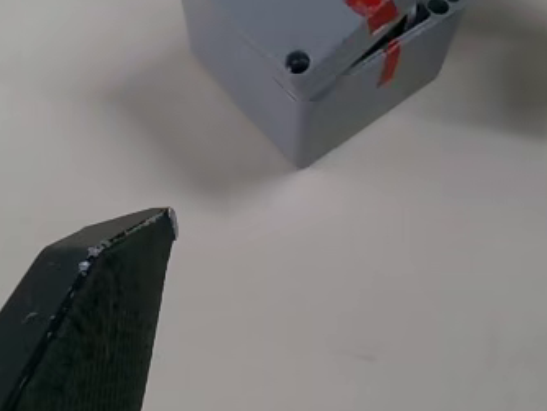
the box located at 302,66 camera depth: 0.18 meters.
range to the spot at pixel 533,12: 0.26 meters.
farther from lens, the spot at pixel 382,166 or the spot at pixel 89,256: The spot at pixel 382,166.
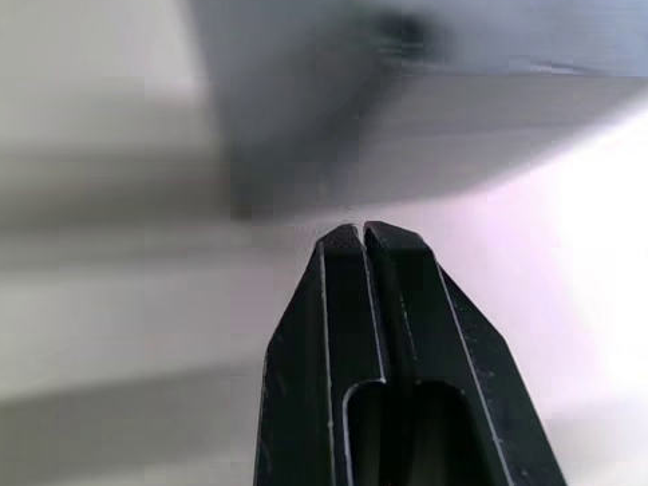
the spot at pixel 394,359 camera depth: 0.07 meters.
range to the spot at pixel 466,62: 0.08 meters.
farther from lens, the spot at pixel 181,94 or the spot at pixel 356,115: The spot at pixel 181,94.
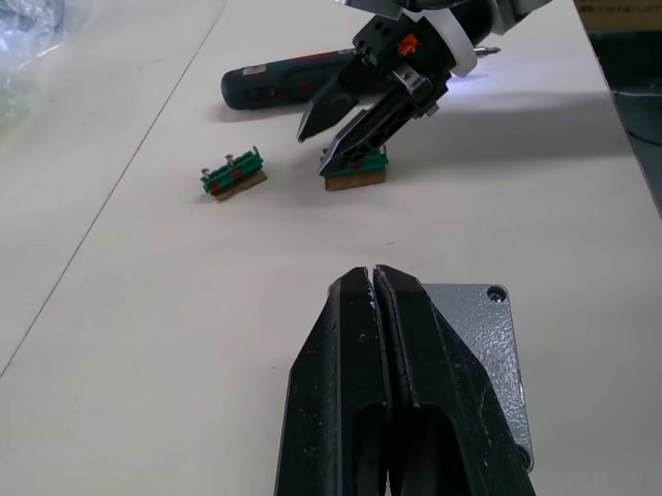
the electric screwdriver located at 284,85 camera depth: 0.34 meters.
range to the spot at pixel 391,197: 0.28 meters.
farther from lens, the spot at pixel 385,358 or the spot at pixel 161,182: The spot at pixel 161,182.
